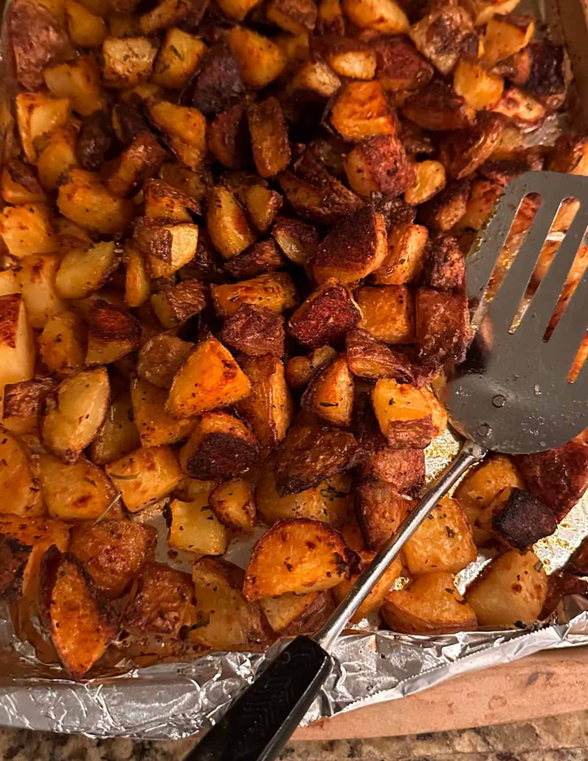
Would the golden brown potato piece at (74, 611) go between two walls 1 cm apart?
no
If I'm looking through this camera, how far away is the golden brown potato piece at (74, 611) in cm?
around 39.4 cm
